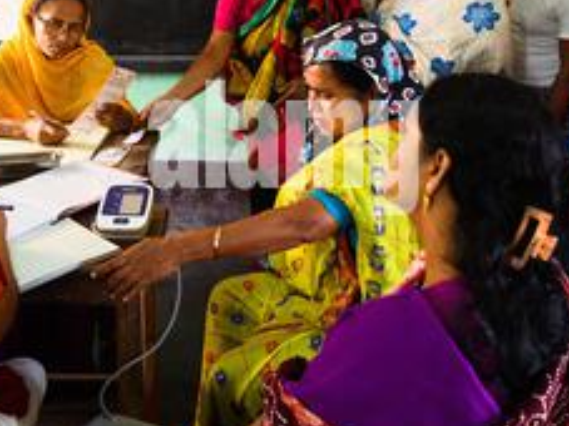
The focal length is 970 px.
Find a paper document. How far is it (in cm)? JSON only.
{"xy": [56, 251], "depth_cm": 189.2}
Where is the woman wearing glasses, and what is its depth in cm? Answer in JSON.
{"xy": [41, 73], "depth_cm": 303.7}
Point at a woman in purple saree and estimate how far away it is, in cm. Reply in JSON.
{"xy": [429, 357], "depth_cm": 137.2}
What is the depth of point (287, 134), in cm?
306.8
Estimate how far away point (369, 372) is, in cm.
141.0
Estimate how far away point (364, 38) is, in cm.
223.7
